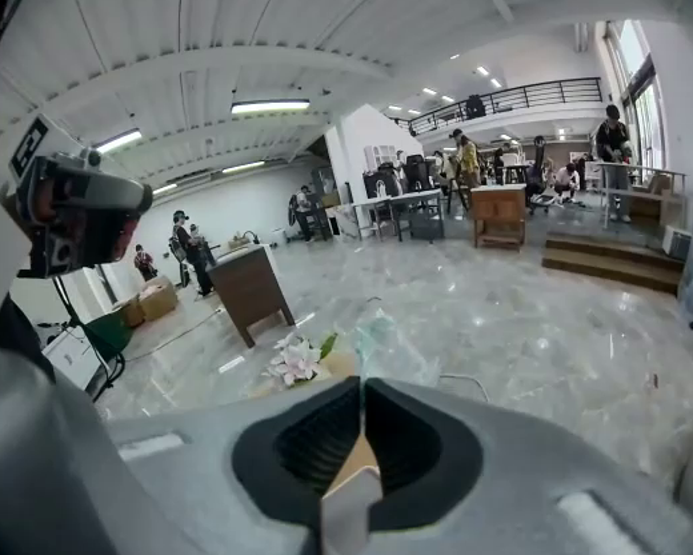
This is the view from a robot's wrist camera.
(1) Tell me which of the spot at <428, 308> and the spot at <437, 240> is more distant from the lens.
Solution: Probably the spot at <437, 240>.
(2) Tell me which of the spot at <267, 324> and the spot at <407, 254> is more distant from the lens.
Solution: Probably the spot at <407, 254>.
(3) Tell me which of the spot at <361, 236> and the spot at <201, 335> is more distant from the lens.
Solution: Probably the spot at <361, 236>.
(4) What's the range from the camera to the spot at <457, 254>? In cm, please. Round it.
Solution: Approximately 234 centimeters.
(5) Give an estimate of the distance between the spot at <361, 236> and the spot at <407, 254>. In cm, please. Round it.
Solution: Around 182 centimeters.
